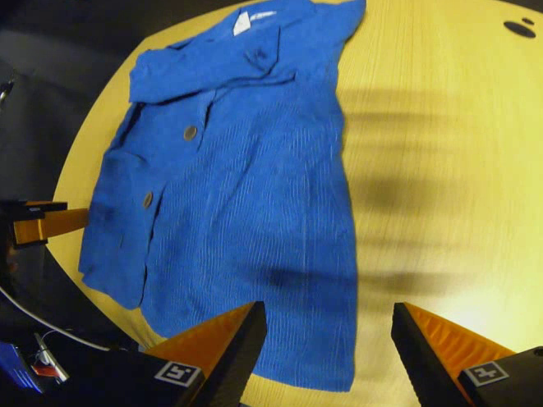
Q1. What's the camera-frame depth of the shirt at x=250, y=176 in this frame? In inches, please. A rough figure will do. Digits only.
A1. 10

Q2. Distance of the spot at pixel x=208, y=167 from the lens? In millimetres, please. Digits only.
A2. 283

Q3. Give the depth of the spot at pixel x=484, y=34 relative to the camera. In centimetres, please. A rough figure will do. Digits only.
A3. 19

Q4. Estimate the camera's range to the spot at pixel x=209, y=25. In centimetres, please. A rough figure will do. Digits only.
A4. 46

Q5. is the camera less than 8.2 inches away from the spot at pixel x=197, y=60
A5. No

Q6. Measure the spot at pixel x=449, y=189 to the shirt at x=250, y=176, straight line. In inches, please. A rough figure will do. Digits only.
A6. 7

